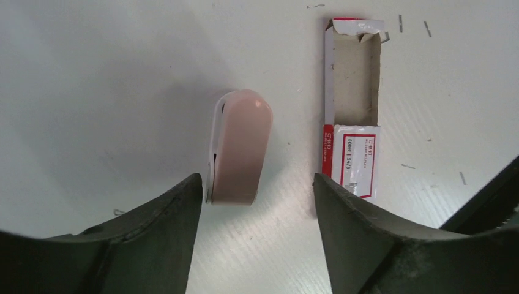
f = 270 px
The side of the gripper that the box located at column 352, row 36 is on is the right.
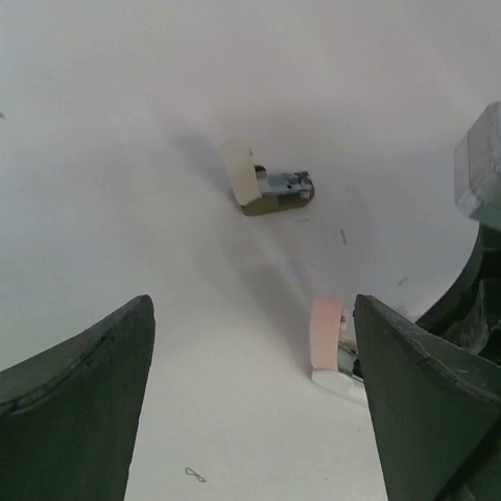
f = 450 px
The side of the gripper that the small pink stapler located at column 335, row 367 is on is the right.
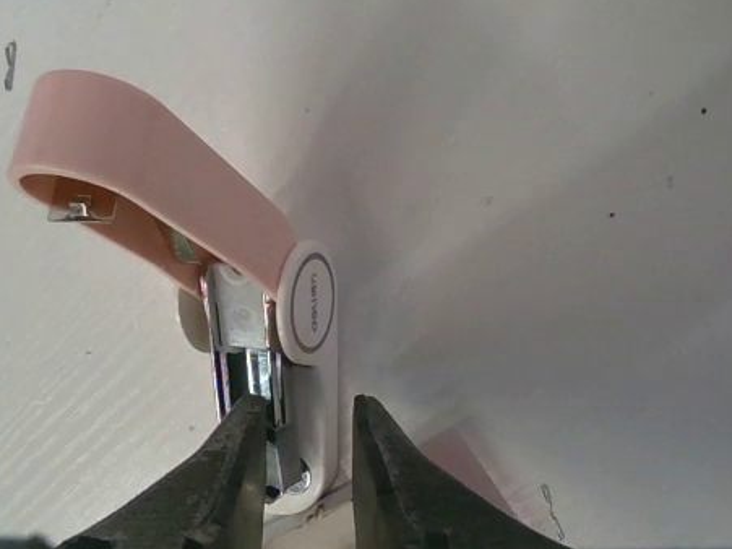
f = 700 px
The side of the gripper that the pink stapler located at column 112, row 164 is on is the left.
